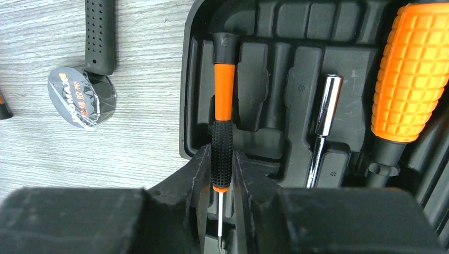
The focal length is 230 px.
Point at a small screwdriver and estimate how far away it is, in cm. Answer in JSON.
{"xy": [225, 39], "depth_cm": 12.2}
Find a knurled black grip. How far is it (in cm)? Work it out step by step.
Position in the image: (100, 27)
Edge pixels: (86, 37), (114, 37)
Span in pixels = 114 - 86 = 28 px
True span ~ 2.0 cm
Depth = focal length * true span / span in pixels = 230 * 2.0 / 28 = 16.4 cm
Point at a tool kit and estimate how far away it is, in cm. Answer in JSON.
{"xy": [315, 84], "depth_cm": 12.2}
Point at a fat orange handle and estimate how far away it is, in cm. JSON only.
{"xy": [413, 72], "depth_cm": 9.9}
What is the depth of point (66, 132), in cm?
23.0
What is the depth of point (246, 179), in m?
0.093
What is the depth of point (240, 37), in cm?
13.2
